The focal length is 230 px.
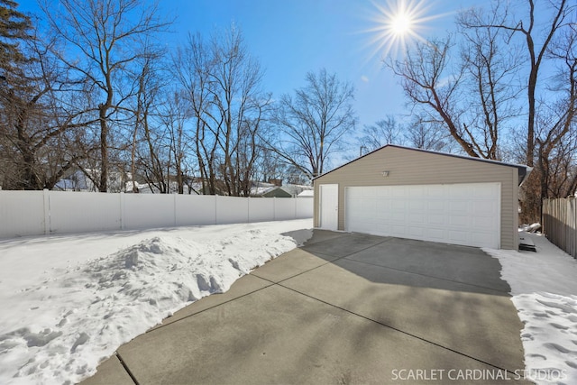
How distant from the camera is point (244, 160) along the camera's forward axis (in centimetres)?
1681

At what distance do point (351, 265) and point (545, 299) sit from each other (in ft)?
9.43

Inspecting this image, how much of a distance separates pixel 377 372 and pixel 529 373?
130 centimetres

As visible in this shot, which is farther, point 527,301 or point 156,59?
point 156,59

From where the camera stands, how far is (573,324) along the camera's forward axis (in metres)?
2.67

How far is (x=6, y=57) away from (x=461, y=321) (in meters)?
10.6

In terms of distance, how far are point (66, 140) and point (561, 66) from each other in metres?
23.2

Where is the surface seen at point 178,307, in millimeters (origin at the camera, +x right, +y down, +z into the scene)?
(-1452, 1505, 3086)

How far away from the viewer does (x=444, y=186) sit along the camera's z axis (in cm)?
752

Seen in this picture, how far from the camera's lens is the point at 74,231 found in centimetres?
831

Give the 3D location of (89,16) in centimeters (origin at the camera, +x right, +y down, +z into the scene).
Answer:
(-863, -763, 1020)

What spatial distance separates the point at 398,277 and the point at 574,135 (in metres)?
14.9

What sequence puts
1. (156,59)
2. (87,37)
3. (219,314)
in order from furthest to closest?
1. (156,59)
2. (87,37)
3. (219,314)

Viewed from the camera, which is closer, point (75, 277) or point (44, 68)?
point (75, 277)

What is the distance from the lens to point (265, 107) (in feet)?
54.9

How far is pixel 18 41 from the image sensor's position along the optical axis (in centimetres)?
701

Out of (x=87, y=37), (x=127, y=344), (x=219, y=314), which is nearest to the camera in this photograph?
(x=127, y=344)

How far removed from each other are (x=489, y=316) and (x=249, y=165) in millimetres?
15149

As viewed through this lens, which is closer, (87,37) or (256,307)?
(256,307)

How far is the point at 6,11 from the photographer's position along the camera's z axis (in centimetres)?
675

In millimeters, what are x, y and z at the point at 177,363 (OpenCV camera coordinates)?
(-990, 1523, 2088)

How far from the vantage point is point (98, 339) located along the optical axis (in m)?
2.29

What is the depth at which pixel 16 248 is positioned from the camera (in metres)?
5.87
